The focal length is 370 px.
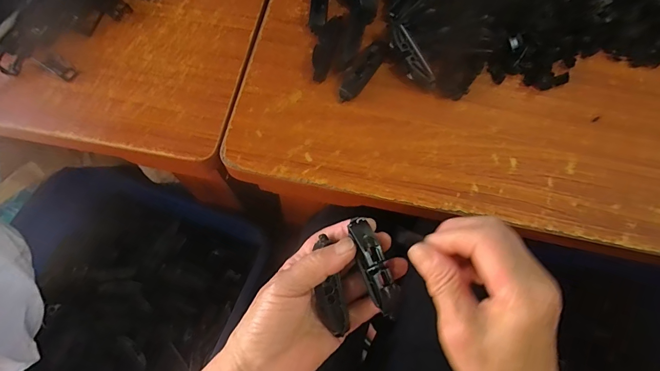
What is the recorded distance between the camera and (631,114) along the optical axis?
38.1 cm

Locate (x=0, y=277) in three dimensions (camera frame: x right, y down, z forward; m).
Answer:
(-0.470, 0.131, 0.530)

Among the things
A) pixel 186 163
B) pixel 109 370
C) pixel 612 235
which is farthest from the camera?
pixel 109 370

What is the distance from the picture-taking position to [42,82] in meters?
0.368

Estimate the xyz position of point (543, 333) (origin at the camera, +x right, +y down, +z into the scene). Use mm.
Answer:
(119, 82, 207)

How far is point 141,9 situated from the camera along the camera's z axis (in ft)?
1.348

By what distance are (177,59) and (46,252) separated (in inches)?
20.75

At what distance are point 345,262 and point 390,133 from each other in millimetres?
145

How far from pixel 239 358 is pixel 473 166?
26.2 cm

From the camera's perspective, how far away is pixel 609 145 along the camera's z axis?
1.206ft

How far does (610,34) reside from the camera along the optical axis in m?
0.407

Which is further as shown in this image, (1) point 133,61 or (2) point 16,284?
(2) point 16,284

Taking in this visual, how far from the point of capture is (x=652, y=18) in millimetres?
395

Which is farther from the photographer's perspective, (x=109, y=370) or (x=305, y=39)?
(x=109, y=370)

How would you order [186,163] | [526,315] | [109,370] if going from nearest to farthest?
[526,315] → [186,163] → [109,370]

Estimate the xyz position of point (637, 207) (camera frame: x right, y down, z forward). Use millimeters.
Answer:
(284, 21, 344)

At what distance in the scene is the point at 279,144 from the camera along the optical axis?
0.353 metres

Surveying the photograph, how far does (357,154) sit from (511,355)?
0.673 feet

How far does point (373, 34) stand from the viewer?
0.405 m

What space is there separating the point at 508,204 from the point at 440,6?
21.4cm

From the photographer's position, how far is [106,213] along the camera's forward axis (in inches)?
27.06

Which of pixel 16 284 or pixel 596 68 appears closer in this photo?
pixel 596 68

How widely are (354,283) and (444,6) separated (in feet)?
0.972
